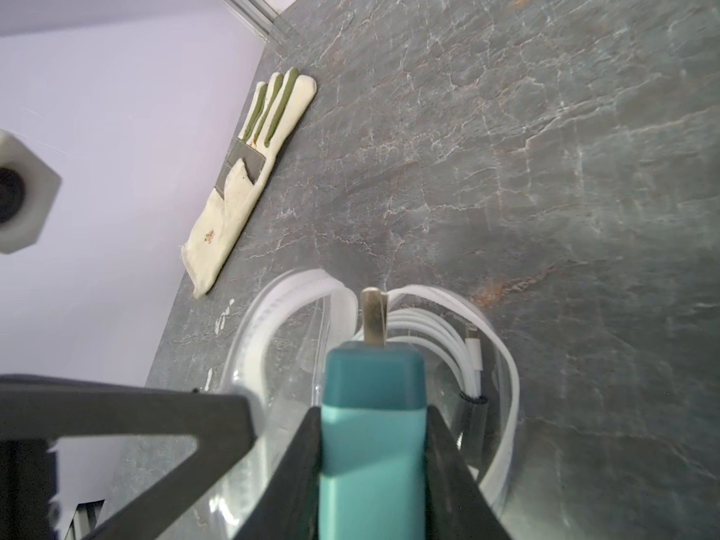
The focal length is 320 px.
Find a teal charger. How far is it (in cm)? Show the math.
Pixel: (373, 411)
Edges: (322, 440), (424, 441)
Apparent span = √((424 − 322)² + (441 − 440)²) = 102 px
True span ≈ 2.6 cm
Distance from the camera = focal length × true span / apparent span = 320 × 2.6 / 102 = 8.2 cm
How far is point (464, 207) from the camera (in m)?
0.18
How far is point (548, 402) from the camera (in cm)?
12.5
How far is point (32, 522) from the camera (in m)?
0.08
